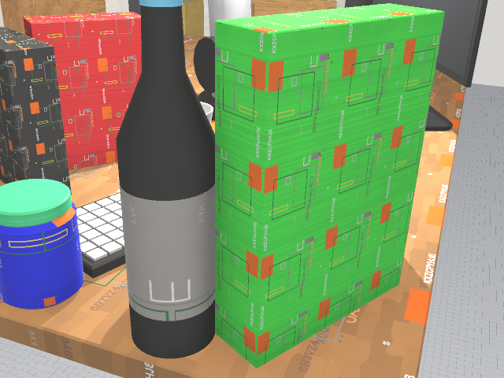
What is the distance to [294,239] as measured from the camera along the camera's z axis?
44.2 cm

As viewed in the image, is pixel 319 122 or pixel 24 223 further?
pixel 24 223

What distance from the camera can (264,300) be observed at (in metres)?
0.444

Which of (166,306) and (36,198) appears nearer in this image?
(166,306)

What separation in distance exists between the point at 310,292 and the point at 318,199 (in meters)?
0.089

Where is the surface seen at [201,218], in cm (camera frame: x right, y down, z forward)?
(-3.9, 2.3, 43.4)

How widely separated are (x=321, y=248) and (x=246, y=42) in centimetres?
18.8

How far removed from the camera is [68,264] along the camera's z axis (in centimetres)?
52.9

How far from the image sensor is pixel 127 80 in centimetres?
82.1

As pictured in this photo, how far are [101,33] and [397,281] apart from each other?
1.684ft

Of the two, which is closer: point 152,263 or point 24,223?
point 152,263

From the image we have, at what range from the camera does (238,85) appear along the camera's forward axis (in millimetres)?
390

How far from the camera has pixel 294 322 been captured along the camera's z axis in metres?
0.482

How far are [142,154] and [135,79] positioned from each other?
0.457 m

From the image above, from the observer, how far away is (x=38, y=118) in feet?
2.262

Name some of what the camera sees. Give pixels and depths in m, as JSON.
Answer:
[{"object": "bottle", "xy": [168, 195], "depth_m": 0.412}]

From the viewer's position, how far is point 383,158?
1.589 ft

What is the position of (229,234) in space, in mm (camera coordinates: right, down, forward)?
(-18, 36, 448)
